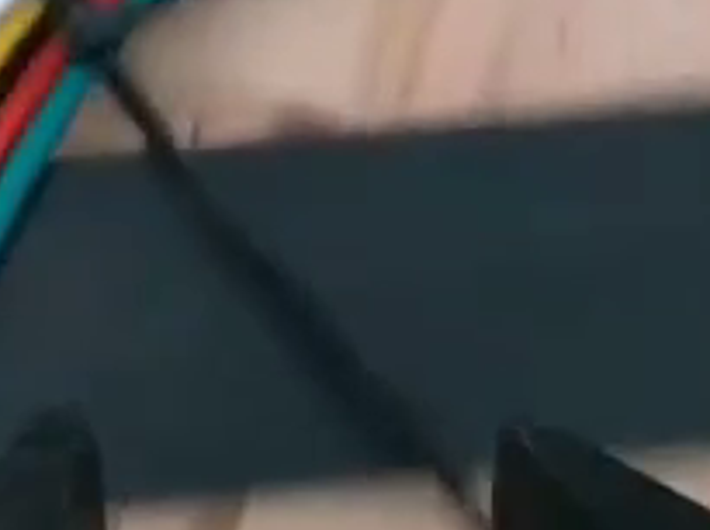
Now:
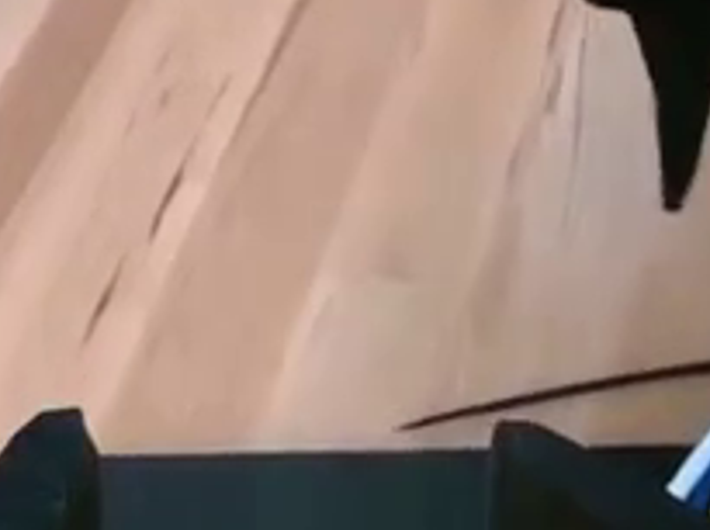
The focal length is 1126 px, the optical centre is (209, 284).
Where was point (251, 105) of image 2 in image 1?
out of view
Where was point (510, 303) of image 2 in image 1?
out of view
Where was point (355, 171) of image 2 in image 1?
out of view
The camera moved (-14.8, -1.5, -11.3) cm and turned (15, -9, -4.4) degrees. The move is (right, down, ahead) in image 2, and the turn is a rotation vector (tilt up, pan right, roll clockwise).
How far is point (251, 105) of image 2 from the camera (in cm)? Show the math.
Same point in image 1: out of view, so can't triangulate
Depth ~ 37.0 cm
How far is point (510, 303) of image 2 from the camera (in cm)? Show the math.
Same point in image 1: out of view, so can't triangulate
Depth ~ 31.9 cm
